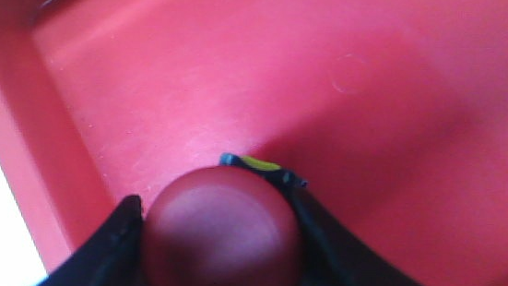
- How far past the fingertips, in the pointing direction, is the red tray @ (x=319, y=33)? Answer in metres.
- Roughly 0.096 m
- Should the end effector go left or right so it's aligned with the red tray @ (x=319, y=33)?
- Right
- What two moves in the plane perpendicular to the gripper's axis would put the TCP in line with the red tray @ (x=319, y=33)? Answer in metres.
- 0.043 m to the right, 0.030 m up
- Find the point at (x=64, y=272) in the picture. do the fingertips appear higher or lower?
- Higher
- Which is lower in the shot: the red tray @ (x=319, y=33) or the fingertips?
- The fingertips
